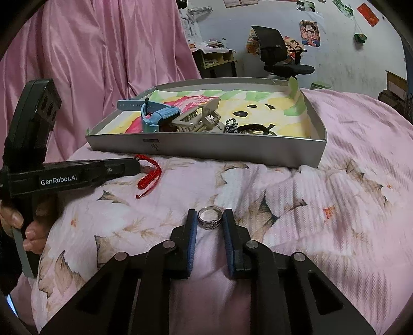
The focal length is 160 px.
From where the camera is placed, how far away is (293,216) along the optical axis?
9.5 centimetres

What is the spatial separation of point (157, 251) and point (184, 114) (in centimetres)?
15.9

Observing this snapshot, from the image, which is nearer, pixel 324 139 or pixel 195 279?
pixel 195 279

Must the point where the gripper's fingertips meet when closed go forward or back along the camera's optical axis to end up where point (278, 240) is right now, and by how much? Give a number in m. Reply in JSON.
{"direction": "back", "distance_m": 0.042}

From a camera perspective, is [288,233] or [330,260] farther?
[288,233]

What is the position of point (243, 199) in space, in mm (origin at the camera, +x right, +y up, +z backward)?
(27, -19, -115)

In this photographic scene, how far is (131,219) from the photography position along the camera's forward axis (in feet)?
0.361

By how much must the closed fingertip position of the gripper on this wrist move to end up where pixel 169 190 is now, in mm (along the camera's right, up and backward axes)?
(-33, 22, -4)

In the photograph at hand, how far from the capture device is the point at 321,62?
3.954 feet

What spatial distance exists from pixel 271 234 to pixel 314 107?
0.174m

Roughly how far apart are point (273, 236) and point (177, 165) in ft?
0.352

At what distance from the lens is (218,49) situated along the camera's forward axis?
1016 mm

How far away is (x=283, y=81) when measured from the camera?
0.893 ft

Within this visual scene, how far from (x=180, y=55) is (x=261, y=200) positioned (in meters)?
1.057

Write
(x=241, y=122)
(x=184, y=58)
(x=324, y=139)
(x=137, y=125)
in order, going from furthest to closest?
(x=184, y=58), (x=137, y=125), (x=241, y=122), (x=324, y=139)

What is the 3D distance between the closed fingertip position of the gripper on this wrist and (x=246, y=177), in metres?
0.046

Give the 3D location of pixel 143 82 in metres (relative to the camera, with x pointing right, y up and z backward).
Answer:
(-0.364, 0.527, -0.747)

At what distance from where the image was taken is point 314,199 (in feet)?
0.323

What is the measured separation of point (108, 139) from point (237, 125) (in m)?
0.176

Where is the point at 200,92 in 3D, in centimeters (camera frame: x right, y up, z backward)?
(-1.7, 19.2, -33.7)

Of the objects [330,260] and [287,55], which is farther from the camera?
[287,55]

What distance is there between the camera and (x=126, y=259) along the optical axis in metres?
0.064

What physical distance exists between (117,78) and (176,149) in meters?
0.844

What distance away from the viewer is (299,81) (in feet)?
4.860

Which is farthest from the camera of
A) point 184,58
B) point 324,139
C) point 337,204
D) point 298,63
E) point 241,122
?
point 298,63

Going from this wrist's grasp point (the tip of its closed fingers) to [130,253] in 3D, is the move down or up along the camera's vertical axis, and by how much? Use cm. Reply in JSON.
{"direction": "down", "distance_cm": 1.8}

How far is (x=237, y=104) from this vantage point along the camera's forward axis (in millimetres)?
259
